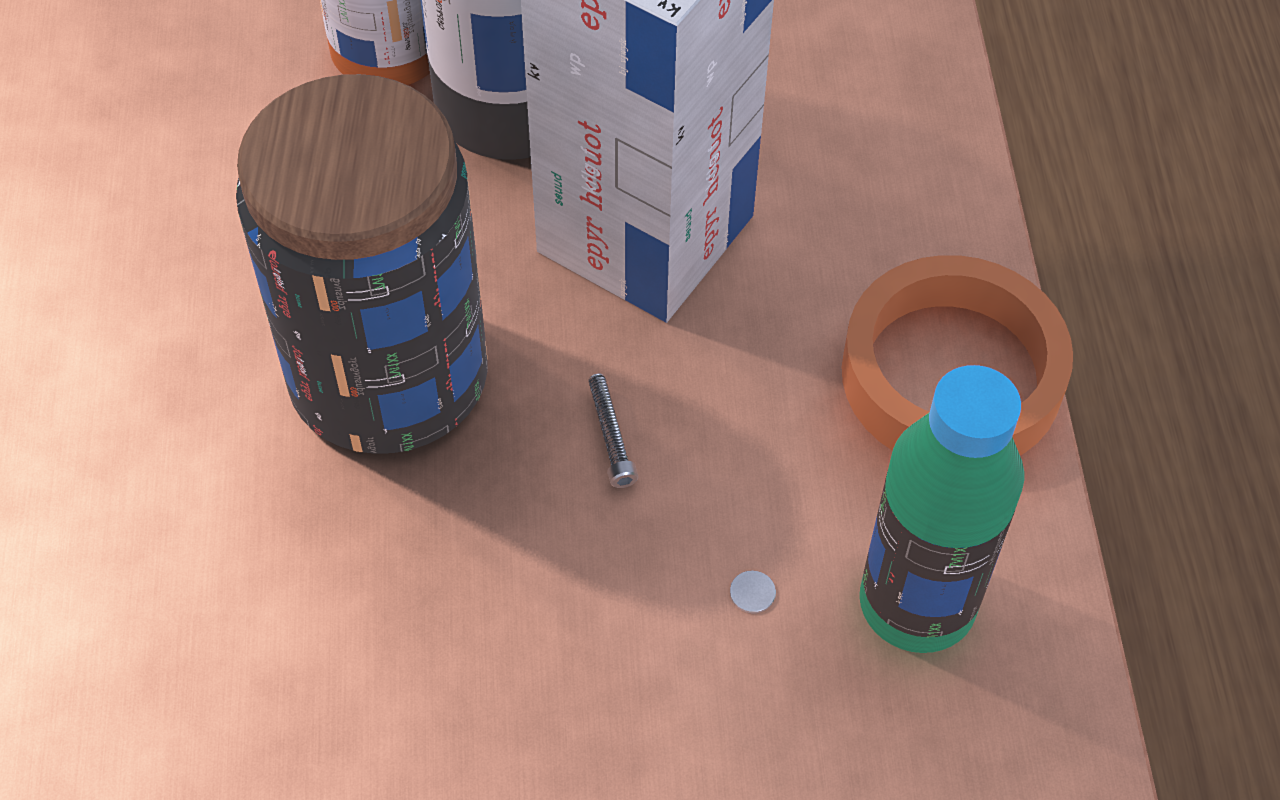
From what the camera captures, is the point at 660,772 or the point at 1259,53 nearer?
the point at 660,772

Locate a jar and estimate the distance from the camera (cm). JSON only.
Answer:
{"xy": [365, 260], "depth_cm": 69.5}

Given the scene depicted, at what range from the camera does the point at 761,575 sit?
77.7 centimetres

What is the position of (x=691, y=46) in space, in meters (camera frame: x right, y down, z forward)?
(0.020, -0.134, 0.708)

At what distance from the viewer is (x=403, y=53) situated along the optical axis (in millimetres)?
905

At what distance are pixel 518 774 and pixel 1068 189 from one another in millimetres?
1488

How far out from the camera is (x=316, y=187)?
693 millimetres

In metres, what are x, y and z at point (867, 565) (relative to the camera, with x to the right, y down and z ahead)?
(0.091, 0.066, 0.748)

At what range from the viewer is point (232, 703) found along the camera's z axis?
0.75 meters

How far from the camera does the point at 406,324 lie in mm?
729

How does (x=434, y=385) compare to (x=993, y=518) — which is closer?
(x=993, y=518)

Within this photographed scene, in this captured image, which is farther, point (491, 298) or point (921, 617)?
point (491, 298)

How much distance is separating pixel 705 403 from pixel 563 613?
0.12 metres

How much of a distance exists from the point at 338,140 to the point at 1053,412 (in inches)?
12.79

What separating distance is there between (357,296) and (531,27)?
13.1 cm

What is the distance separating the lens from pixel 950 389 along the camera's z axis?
648 millimetres

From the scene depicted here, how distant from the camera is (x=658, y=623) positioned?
767 millimetres

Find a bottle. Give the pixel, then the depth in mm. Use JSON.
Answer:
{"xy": [944, 513], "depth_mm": 669}

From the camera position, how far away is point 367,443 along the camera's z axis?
79.6 centimetres
